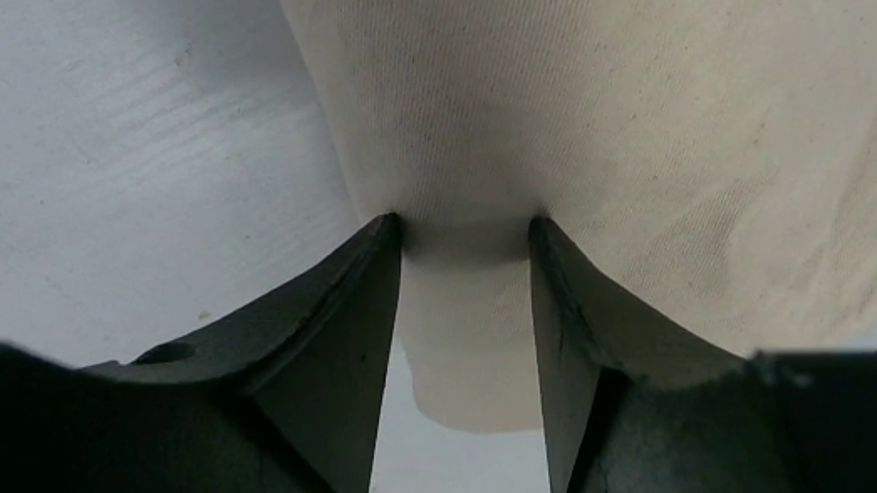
Taken left-right from the claw, the cloth @ (688,4) is located 5.7cm right.
The gripper's remaining advance to be level with the cloth @ (688,4) is 6.1cm.
